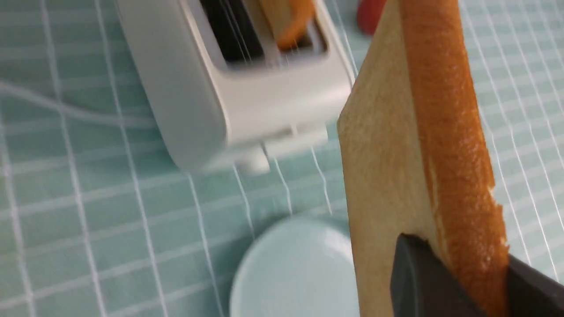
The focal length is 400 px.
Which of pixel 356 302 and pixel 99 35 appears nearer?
pixel 99 35

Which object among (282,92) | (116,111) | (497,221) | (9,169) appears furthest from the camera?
(116,111)

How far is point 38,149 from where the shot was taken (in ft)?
1.087

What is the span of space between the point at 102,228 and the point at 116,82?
132mm

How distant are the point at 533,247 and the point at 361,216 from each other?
0.540m

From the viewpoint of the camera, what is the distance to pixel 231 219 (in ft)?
1.273

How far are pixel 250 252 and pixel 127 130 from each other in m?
0.161

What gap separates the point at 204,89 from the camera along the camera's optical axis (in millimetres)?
242

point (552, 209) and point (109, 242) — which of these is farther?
point (552, 209)

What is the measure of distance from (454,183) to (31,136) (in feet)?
1.134

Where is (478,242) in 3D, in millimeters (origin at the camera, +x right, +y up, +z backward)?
(43, -17, -88)

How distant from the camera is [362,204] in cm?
15.8

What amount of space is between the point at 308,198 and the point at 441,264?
1.078 feet

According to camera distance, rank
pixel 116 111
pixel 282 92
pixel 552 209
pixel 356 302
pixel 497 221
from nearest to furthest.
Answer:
1. pixel 497 221
2. pixel 282 92
3. pixel 116 111
4. pixel 356 302
5. pixel 552 209

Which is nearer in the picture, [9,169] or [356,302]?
[9,169]

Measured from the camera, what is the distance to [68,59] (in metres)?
0.354

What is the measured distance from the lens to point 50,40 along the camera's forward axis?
0.352 metres

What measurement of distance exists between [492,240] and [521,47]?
0.671m

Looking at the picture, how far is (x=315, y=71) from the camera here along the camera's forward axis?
0.882 feet

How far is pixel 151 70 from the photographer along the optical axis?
12.19 inches

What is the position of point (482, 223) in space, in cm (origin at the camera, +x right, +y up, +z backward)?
(4.4, -1.3, -8.9)

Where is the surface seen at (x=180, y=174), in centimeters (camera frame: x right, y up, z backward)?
(-9.7, -1.0, -37.3)

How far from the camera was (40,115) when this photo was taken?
0.336 meters
